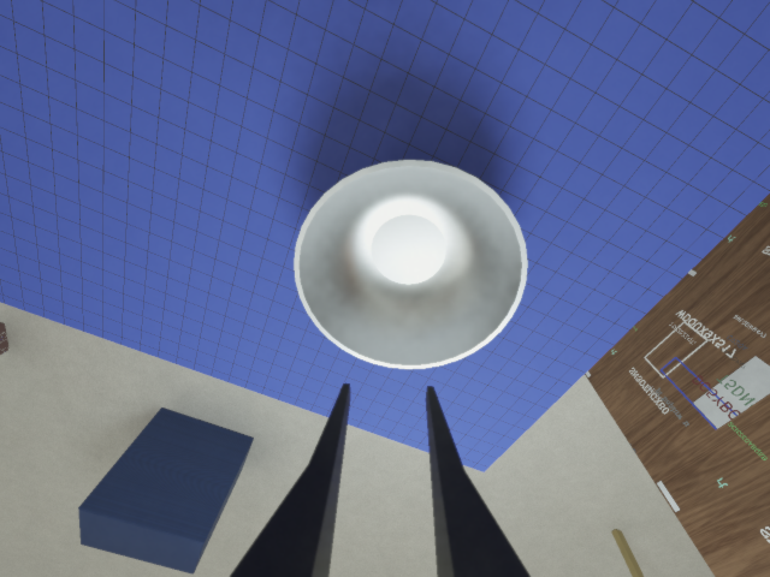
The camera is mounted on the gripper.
What forward advance puts the fingertips level with the bowl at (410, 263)?
1. 12.7 cm 2. 7.1 cm
1
where's pixel (415, 123) from the tool tip, lateral vertical and depth
1. 1.3 cm to the right / 8.6 cm down / 13.6 cm forward 2. 1.3 cm to the right / 8.6 cm up / 13.6 cm forward
2
Exercise: find the lateral displacement from the fingertips to the bowl.
1.4 cm to the right
Tell me the along-axis distance from the gripper's tips to pixel (689, 208).
1. 17.8 cm 2. 8.9 cm 3. 12.6 cm
3
How far left or right should I steer the arm to line up with pixel (298, 337)?
1. 8.1 cm to the left 2. 8.1 cm to the right
1
Pixel (298, 337) — how far ahead of the fingertips along the approach axis?
1. 13.1 cm 2. 6.3 cm 3. 9.1 cm
1
From the hand camera, give pixel (689, 208)'s vertical offset from the gripper centerline.
1. 3.7 cm up 2. 3.7 cm down
1
